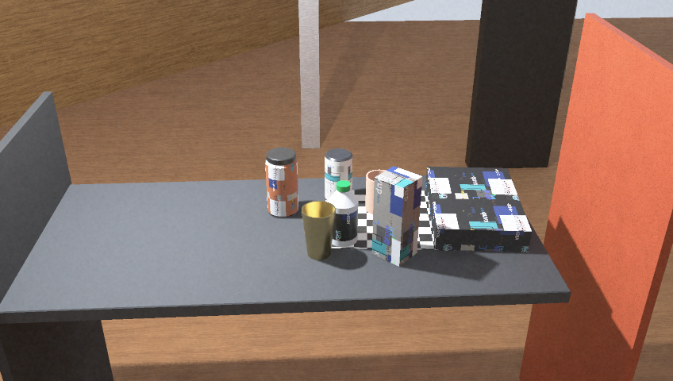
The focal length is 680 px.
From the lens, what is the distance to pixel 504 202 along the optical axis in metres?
1.54

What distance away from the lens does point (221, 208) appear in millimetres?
1621

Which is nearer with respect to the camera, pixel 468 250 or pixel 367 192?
pixel 468 250

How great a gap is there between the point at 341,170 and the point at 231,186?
1.008ft

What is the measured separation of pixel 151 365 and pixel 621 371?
56.74 inches

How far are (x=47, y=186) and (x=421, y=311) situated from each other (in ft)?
4.58

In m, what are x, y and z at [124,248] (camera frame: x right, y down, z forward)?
(-0.459, 0.127, 1.470)

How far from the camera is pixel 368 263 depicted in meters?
1.43

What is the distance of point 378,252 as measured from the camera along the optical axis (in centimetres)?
143.6

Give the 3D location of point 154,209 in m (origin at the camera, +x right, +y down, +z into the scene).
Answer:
(-0.434, 0.046, 1.614)

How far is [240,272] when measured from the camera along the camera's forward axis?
4.577 feet

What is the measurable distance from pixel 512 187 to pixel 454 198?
15.5cm

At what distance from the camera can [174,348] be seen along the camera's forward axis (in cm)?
228.3

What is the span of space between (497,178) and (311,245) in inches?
20.28

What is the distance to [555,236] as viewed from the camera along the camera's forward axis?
6.004 ft

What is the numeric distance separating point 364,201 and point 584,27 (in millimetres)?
667

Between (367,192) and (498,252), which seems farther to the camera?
(367,192)

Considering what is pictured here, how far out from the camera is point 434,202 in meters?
1.54

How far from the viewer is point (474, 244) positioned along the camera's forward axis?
145.8 cm

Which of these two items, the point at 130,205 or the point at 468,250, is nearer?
the point at 468,250

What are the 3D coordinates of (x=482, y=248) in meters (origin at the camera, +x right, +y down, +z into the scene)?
(0.315, 0.124, 1.462)
